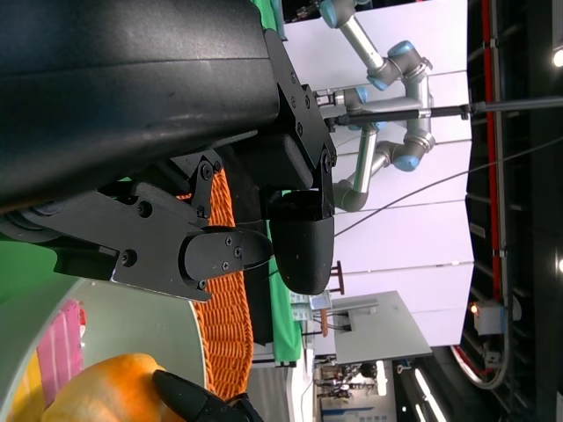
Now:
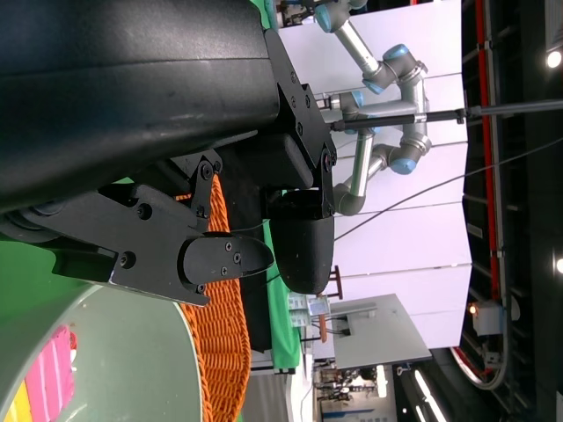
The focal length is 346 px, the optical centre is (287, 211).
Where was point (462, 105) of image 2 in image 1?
[466, 101]
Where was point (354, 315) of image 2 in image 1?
[356, 311]
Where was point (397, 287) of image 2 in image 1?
[398, 285]
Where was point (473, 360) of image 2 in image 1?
[474, 359]
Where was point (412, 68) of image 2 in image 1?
[416, 64]
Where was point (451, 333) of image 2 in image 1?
[452, 332]
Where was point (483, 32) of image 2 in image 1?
[489, 30]
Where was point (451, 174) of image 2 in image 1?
[455, 170]
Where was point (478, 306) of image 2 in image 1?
[479, 305]
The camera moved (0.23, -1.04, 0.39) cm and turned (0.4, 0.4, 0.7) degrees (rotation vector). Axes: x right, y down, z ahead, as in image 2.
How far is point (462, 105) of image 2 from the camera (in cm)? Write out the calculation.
Same point in image 1: (466, 101)
Lens distortion: small
Without the rotation = (466, 101) rotated by (-0.4, -0.4, -0.7) degrees = (461, 102)
Shift in y = 102 − 105 = -3 px, too small to triangulate
Estimated depth ≈ 199.0 cm
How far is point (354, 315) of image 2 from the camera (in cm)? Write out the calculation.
Same point in image 1: (356, 311)
Lens distortion: small
Without the rotation = (356, 311) rotated by (-0.4, -0.4, -0.7) degrees = (355, 313)
Shift in y = 313 − 315 = -2 px, too small to triangulate
Estimated depth ≈ 161.8 cm
